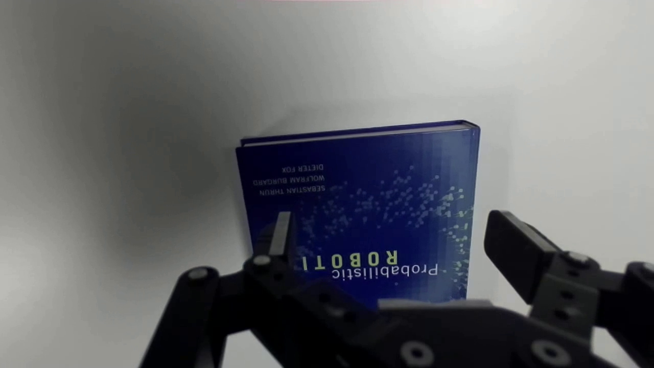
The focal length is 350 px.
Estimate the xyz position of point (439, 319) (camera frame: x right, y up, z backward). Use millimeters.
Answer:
(28, -33, -84)

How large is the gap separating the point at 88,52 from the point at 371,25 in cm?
24.6

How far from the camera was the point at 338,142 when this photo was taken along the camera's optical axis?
294mm

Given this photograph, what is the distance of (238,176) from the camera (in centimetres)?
34.2

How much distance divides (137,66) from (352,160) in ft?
0.677

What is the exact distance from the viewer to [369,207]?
31.5 cm

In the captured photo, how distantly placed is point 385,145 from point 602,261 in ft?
0.924

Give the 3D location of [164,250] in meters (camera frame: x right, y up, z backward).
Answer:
(-0.167, -0.071, -0.371)

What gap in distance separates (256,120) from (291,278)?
0.788 ft

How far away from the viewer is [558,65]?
0.305m

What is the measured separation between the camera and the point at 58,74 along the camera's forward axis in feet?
1.019

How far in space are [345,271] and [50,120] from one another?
12.23 inches

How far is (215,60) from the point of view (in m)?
0.306

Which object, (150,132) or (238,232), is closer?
(150,132)

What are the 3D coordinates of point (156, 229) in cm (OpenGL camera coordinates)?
(-17.2, -4.8, -36.3)

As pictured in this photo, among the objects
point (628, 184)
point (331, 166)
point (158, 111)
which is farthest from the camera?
point (628, 184)

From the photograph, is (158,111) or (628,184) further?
(628,184)

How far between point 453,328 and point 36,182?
41.1 cm

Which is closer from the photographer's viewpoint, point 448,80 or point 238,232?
point 448,80

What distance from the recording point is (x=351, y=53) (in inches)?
11.95

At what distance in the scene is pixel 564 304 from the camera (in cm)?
8.8

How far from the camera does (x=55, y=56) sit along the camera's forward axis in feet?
1.004

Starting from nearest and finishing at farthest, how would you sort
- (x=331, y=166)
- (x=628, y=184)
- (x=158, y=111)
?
(x=331, y=166), (x=158, y=111), (x=628, y=184)
